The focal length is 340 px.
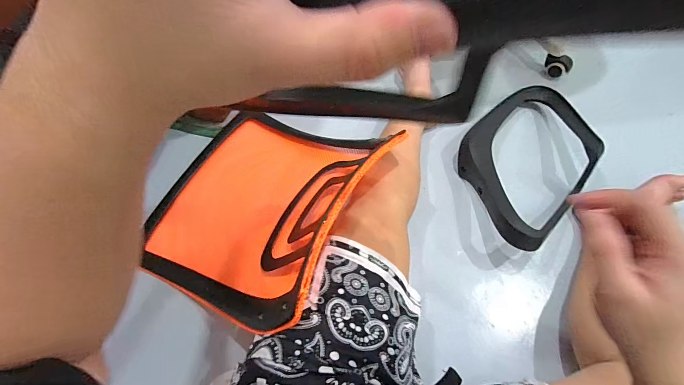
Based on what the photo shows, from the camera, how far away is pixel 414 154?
68.2 cm

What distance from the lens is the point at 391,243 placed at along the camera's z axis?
52.0 centimetres

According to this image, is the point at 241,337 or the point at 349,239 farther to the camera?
the point at 241,337

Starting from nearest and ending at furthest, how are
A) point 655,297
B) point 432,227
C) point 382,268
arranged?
point 655,297
point 382,268
point 432,227

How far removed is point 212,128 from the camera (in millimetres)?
786

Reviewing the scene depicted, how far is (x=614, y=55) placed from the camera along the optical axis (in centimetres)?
123.3

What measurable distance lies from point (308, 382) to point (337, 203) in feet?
0.722

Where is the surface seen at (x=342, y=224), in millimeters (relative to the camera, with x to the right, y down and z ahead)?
(1, 50, 522)

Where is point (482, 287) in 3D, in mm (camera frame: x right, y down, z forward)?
(270, 181, 650)

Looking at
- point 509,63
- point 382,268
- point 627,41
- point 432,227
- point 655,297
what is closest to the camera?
point 655,297

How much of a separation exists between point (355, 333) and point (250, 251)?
0.924ft

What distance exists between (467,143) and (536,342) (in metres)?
0.393

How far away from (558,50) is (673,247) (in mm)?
517

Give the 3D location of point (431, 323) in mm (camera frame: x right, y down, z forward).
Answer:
(160, 234, 606)

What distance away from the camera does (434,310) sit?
615 millimetres

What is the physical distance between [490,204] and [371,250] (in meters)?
0.305

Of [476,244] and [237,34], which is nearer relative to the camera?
[237,34]

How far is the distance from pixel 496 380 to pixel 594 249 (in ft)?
1.410

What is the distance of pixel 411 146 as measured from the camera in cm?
68.0

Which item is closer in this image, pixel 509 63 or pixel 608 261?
pixel 608 261

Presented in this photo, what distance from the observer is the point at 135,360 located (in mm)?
529

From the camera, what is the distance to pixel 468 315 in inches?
24.05

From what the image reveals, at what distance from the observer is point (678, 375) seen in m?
0.209
